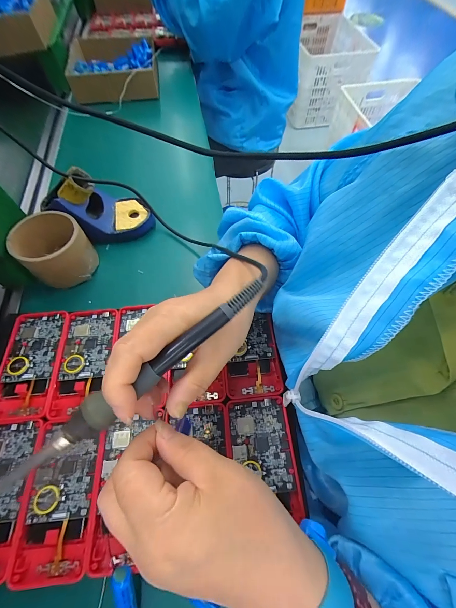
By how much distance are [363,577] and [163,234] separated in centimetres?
42.5

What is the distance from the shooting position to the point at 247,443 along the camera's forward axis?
0.827 feet

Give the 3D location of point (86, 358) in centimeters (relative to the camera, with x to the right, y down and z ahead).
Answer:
(-16.3, 6.3, 29.2)

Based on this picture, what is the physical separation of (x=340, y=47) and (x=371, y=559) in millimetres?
2755

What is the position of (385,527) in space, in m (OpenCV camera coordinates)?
(0.093, 0.131, 0.149)

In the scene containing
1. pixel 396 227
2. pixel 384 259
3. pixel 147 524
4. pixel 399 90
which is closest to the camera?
pixel 147 524

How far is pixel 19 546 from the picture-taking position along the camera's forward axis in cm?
21.7

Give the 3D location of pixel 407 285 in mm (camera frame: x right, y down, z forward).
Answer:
(96, -10, 135)

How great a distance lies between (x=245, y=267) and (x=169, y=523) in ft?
0.596

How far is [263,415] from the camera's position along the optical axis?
266 millimetres

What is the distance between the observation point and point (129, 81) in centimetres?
56.8

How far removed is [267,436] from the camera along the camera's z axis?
0.837 feet

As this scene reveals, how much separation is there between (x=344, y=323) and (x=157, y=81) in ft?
2.366

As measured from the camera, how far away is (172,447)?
0.158m

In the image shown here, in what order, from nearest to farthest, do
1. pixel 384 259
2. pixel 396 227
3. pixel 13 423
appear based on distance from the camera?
pixel 384 259 < pixel 396 227 < pixel 13 423

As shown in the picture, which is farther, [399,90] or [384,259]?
[399,90]

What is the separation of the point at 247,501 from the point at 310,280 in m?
0.174

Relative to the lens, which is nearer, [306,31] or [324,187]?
[324,187]

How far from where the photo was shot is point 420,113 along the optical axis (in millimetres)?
182

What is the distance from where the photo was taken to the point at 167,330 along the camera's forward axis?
161 mm

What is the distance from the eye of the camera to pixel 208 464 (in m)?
0.150

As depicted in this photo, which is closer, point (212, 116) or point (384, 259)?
point (384, 259)

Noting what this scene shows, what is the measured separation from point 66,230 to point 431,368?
0.439 metres
